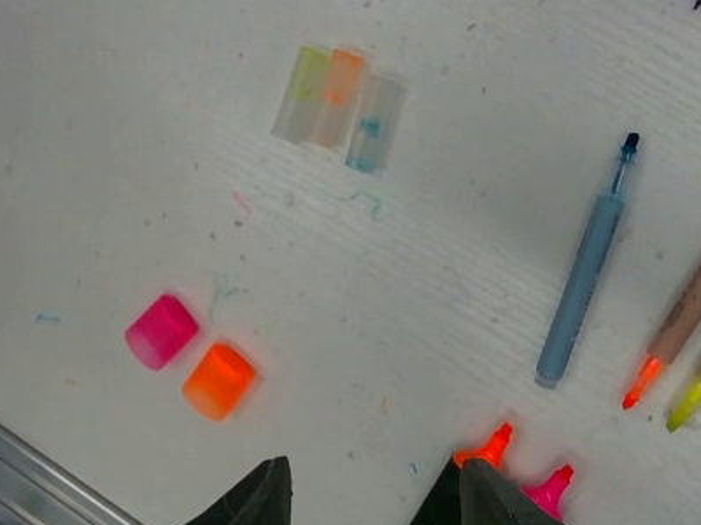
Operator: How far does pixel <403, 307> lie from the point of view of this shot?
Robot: Roughly 12.0 inches.
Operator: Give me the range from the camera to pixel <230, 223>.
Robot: It's about 12.9 inches away.
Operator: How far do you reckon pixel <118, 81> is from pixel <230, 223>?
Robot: ~3.3 inches
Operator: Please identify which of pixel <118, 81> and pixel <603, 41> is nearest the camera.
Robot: Pixel <603, 41> is closest.
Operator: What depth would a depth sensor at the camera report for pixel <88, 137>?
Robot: About 13.7 inches.
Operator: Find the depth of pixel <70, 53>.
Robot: 13.5 inches from the camera.
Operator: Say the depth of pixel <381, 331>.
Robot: Close to 12.2 inches.
